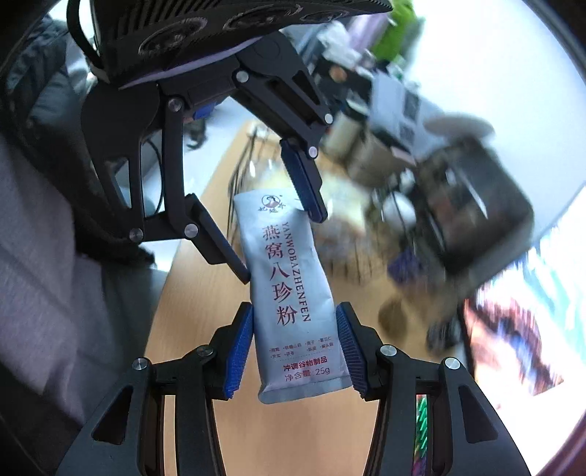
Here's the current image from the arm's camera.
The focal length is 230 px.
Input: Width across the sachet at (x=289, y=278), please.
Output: 4.9 cm
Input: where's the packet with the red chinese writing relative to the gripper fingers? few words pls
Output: between the gripper fingers
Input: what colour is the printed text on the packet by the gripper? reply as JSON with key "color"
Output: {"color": "red"}
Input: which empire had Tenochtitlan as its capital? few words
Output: the Aztec Empire
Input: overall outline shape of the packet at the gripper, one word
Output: rectangular
